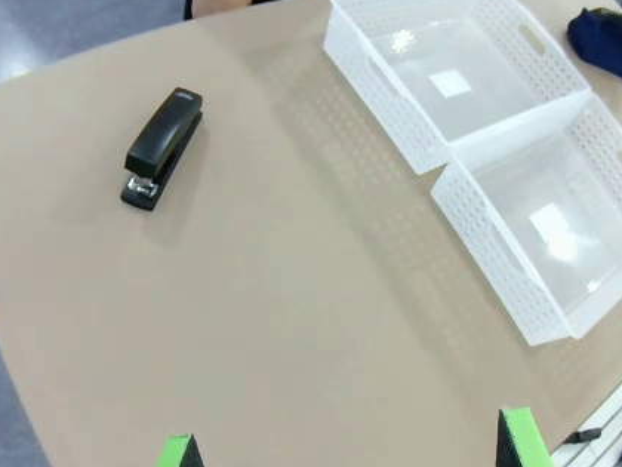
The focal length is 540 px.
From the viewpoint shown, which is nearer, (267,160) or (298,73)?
(267,160)

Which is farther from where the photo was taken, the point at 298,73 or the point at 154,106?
the point at 298,73

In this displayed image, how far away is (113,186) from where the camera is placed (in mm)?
469

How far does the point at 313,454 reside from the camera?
1.358ft

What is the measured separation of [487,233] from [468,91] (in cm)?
23.7

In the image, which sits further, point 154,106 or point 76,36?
point 76,36

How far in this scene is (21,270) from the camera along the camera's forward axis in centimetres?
41.3

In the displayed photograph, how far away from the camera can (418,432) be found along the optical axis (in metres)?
0.445

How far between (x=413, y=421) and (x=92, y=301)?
0.297 meters

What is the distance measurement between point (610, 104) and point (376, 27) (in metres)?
0.414

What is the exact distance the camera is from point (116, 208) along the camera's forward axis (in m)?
0.461

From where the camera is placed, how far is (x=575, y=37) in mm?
775

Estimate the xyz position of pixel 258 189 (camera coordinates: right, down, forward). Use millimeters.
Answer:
(-50, -43, 508)

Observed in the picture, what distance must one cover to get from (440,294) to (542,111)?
249 mm

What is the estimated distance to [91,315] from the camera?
1.360 feet

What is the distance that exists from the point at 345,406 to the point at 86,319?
0.230 m

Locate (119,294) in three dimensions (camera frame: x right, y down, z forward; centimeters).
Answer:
(-16.1, 4.9, 42.8)

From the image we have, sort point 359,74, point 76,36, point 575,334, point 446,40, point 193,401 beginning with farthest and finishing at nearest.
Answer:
1. point 76,36
2. point 446,40
3. point 359,74
4. point 575,334
5. point 193,401

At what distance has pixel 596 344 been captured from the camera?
542 mm

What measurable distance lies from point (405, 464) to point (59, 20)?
1864 mm

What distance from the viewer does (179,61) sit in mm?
552

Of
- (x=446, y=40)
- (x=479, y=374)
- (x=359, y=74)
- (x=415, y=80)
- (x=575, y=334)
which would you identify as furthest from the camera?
(x=446, y=40)

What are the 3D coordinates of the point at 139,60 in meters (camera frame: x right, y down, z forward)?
(-0.181, -0.189, 0.539)
